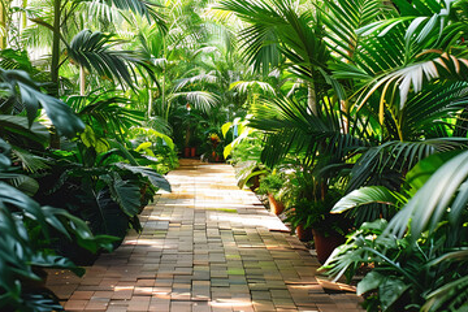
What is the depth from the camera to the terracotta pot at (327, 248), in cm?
367.4
